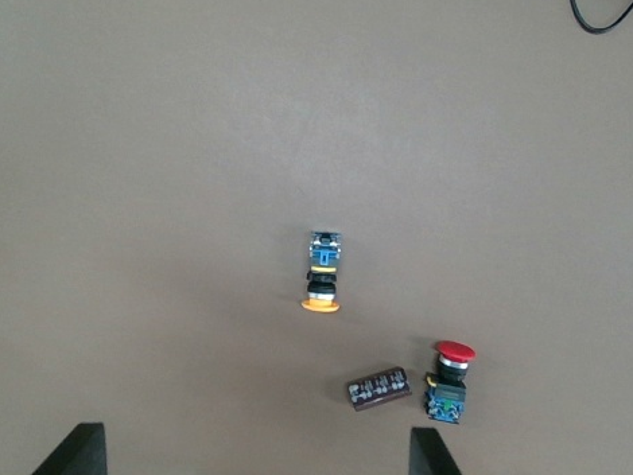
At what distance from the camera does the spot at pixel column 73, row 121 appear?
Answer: It's 0.540 m away.
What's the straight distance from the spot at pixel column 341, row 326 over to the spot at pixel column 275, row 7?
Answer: Just about 0.336 m.
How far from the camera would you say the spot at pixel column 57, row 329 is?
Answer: 0.556 m from the camera.
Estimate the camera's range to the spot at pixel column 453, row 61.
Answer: Estimated at 0.534 m.
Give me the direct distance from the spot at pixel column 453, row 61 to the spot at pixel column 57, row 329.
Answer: It's about 0.505 m.
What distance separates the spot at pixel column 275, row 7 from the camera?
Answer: Somewhere near 0.531 m.
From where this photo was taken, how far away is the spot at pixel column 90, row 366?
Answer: About 0.558 m.
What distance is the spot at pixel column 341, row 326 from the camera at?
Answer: 0.553 m, roughly.
